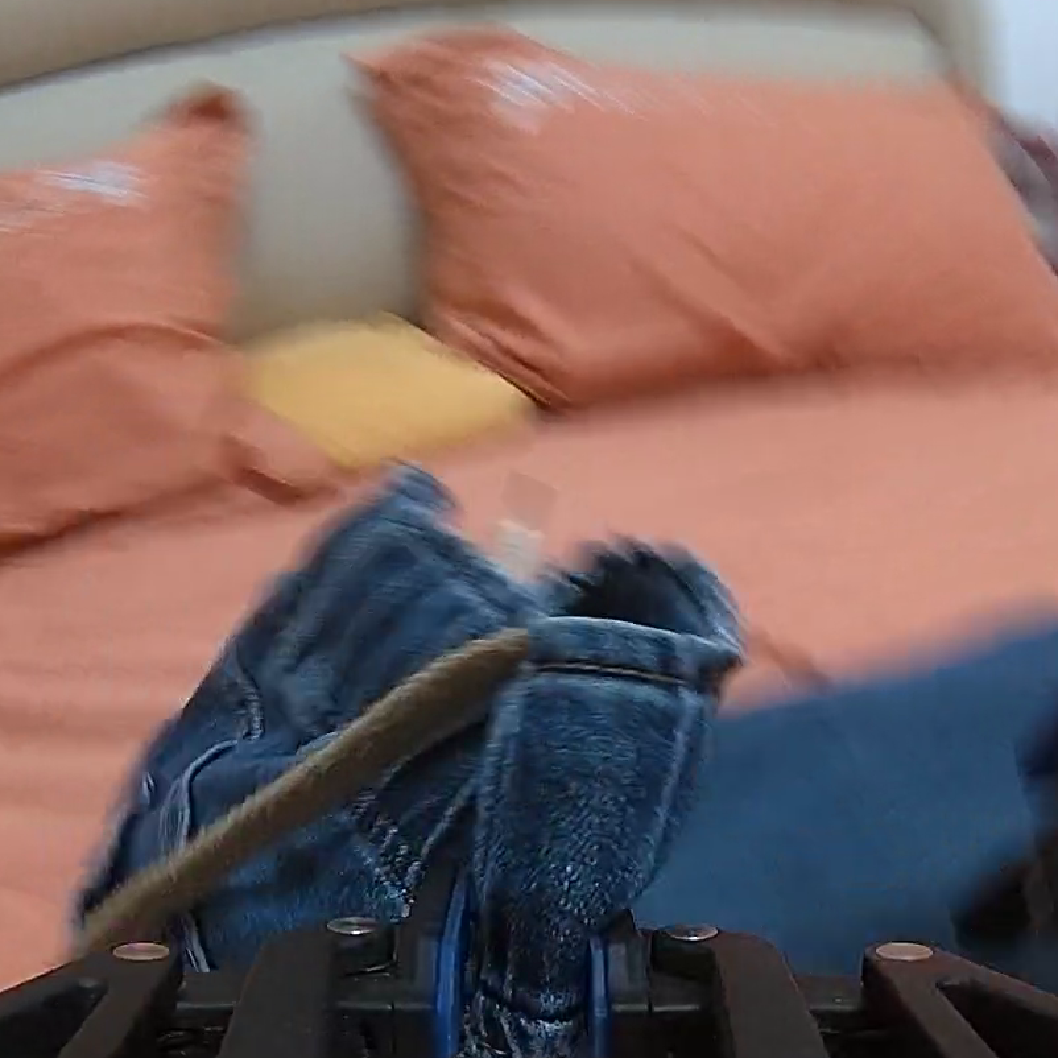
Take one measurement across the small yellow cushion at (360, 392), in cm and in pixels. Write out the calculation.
Real span: about 19.2 cm
Opposite edges: (259, 402), (506, 380)
Apparent span = sqrt((506 - 259)^2 + (402 - 380)^2) = 248 px
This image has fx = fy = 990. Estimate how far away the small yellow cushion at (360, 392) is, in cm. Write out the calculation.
Distance from the camera = focal length * real span / apparent span = 990 * 19.2 / 248 = 76.6 cm
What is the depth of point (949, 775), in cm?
35.0
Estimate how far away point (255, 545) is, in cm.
60.7
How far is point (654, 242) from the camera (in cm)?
75.0
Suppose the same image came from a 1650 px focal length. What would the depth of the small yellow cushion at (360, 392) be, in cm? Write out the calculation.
Distance from the camera = focal length * real span / apparent span = 1650 * 19.2 / 248 = 127.7 cm
